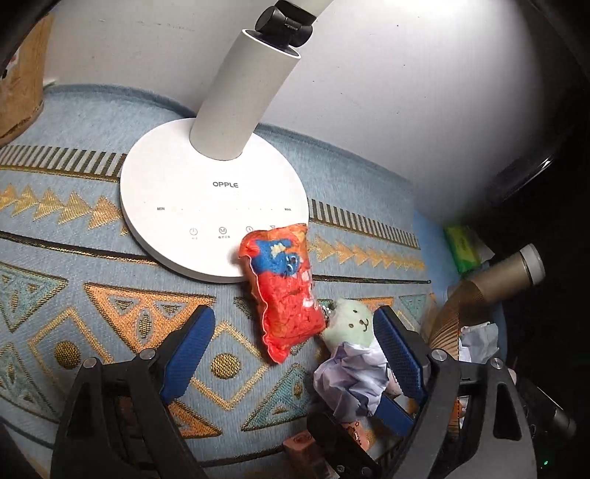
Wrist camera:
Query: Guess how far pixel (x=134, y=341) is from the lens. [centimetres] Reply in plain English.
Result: Seen from the camera, pixel (x=134, y=341) lies at a depth of 9.5 centimetres.
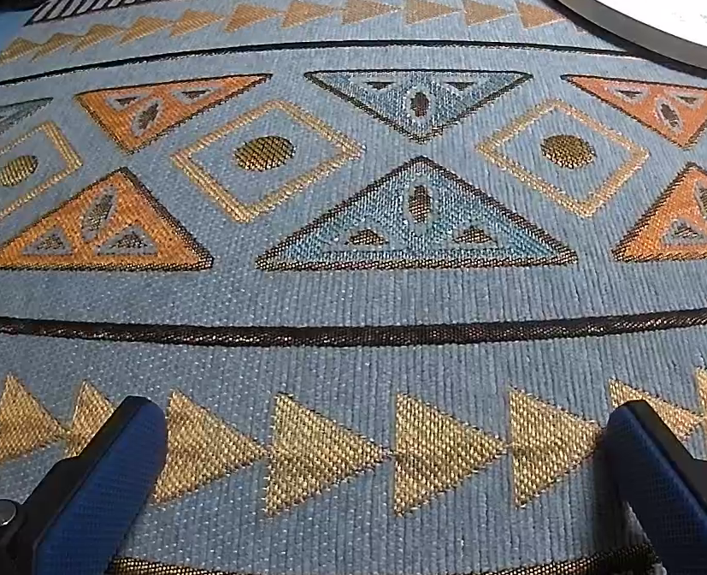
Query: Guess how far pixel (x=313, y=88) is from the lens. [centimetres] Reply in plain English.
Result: Seen from the camera, pixel (x=313, y=88) lies at a depth of 18.1 centimetres.
